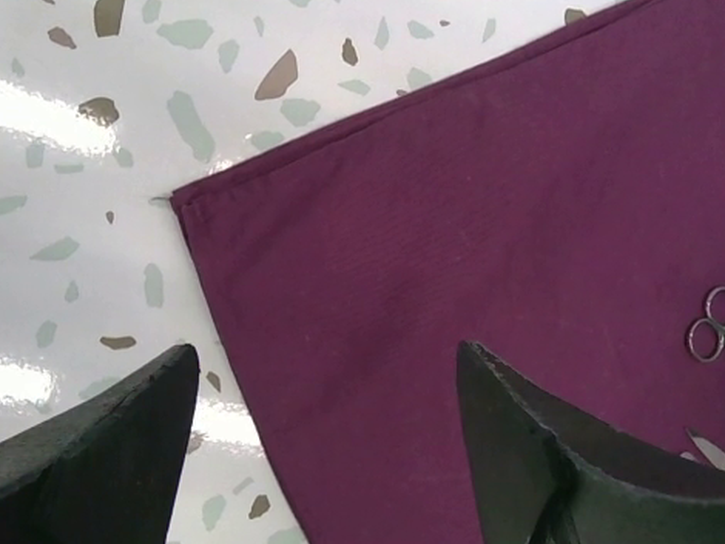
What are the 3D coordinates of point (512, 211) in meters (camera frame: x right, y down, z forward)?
(0.077, -0.031, 0.309)

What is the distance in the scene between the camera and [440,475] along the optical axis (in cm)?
31.3

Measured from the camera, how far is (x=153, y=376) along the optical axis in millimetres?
119

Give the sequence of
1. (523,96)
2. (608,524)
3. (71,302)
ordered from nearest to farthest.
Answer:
(608,524), (71,302), (523,96)

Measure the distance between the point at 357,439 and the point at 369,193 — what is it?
11.9 cm

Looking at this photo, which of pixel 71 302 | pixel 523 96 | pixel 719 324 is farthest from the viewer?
pixel 719 324

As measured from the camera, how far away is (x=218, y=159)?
26.3 cm

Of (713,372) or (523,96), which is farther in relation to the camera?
(713,372)

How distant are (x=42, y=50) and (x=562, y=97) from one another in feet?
0.801

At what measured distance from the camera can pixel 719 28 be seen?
34.1 cm

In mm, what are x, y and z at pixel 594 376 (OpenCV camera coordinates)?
(131, 59, 339)

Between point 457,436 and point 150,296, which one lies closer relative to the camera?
point 150,296

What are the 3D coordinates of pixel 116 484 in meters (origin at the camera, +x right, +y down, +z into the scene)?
(-0.040, 0.034, 0.097)

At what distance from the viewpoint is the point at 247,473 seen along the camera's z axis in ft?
0.927

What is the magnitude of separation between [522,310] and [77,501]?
0.265 metres

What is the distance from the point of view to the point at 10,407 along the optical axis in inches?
9.71

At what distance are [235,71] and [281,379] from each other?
0.140 meters

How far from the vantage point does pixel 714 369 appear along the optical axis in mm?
369

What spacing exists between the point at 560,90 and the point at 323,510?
0.243 metres

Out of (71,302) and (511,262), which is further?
(511,262)

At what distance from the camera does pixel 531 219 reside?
0.313 meters

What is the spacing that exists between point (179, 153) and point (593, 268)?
22.4 cm

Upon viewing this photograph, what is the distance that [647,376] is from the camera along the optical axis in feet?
1.156
